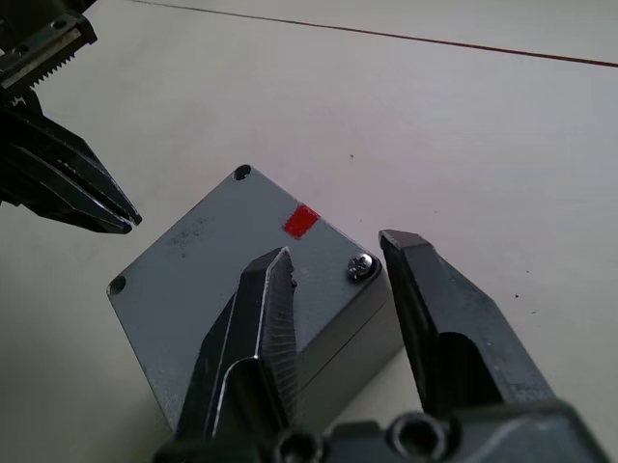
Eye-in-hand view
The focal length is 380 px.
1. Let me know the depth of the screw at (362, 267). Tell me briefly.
About 9.6 cm.
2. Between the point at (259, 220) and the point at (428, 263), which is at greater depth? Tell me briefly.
The point at (259, 220) is farther.
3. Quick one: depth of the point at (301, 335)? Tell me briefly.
Approximately 9.9 cm.
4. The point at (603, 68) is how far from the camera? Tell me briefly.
18.4 cm, roughly.
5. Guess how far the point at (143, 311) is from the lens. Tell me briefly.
About 12.1 cm from the camera.
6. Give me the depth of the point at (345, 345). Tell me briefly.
I'd estimate 11.4 cm.
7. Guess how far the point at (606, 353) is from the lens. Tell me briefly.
Around 11.7 cm.
